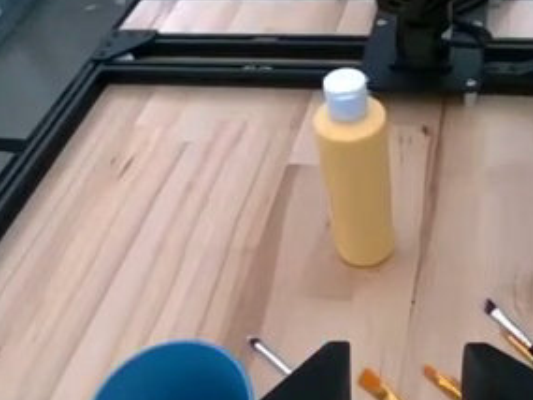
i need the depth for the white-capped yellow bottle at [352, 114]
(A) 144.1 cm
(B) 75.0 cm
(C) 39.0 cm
(C)
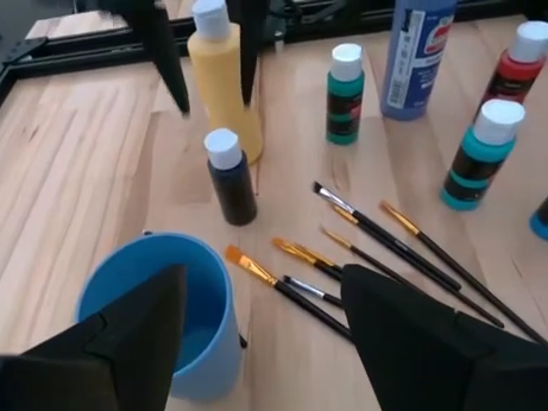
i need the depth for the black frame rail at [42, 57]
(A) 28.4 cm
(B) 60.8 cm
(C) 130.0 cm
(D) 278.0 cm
(B)
